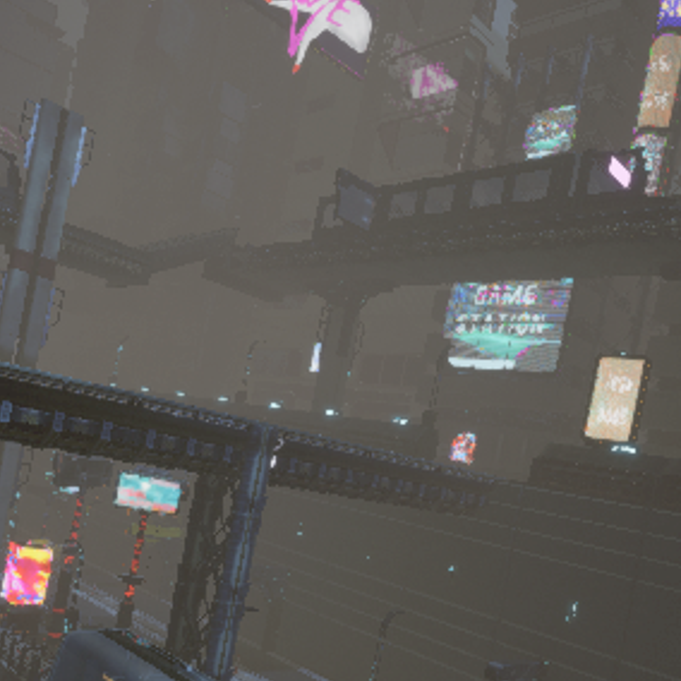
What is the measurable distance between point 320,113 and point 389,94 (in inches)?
383

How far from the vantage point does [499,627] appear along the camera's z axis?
31297 millimetres

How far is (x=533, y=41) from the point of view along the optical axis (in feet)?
184

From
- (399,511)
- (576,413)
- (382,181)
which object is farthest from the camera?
(382,181)

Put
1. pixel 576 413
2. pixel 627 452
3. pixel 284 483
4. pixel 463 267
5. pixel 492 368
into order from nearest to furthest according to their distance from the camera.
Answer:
pixel 284 483
pixel 627 452
pixel 463 267
pixel 576 413
pixel 492 368

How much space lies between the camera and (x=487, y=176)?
40232mm

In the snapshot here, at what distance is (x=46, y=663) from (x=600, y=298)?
1429 inches

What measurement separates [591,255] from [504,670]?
19.6 metres

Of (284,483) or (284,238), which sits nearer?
(284,483)

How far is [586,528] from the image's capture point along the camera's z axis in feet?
97.1

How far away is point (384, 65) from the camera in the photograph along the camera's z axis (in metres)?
74.1

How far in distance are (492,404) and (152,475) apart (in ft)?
81.8

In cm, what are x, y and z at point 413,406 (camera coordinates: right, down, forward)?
(598, 552, 6008)

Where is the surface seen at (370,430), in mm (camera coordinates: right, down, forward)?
(1801, 5154, 41838)

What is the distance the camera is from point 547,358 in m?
46.1

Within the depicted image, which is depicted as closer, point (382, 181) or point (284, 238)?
point (382, 181)

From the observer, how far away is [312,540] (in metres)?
42.3

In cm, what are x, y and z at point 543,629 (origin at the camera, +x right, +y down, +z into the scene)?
(856, 1218, 2990)

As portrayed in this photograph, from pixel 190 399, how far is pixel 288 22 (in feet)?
111

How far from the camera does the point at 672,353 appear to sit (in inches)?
1588

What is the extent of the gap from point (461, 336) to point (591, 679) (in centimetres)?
2787

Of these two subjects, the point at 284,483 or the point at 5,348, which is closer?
the point at 284,483

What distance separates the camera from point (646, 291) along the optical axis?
43.4 meters
